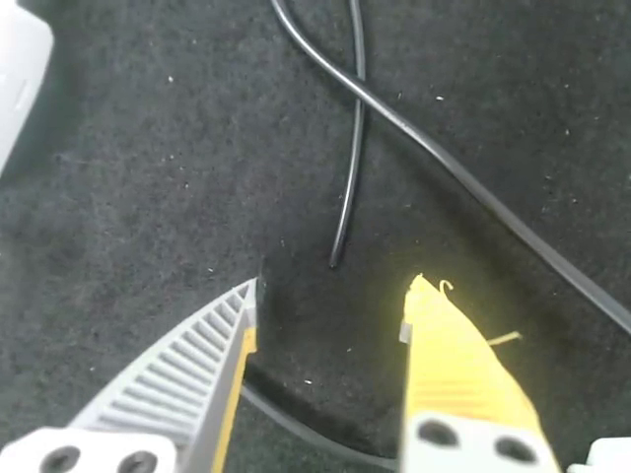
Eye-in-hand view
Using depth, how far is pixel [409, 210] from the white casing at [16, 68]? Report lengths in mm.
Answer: 104 mm
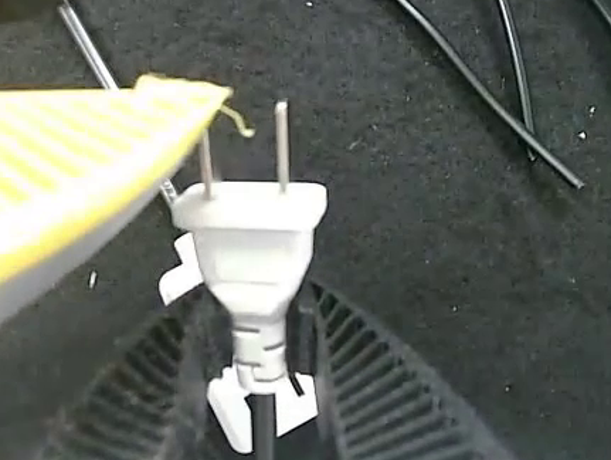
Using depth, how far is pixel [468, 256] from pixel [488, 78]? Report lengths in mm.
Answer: 55 mm
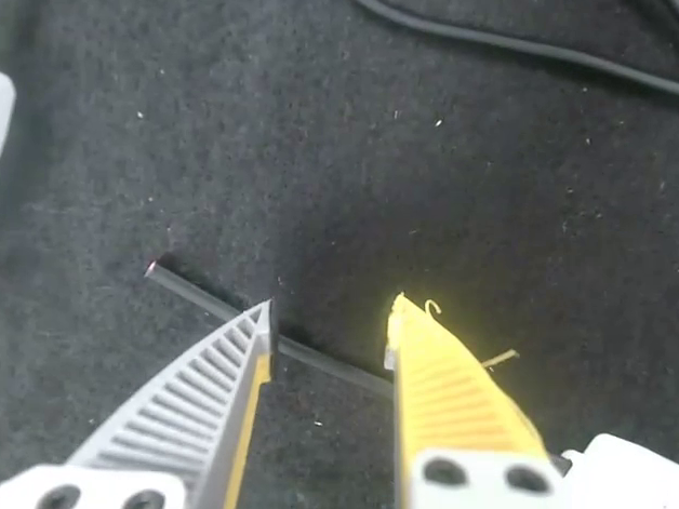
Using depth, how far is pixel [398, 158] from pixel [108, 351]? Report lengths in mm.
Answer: 95 mm
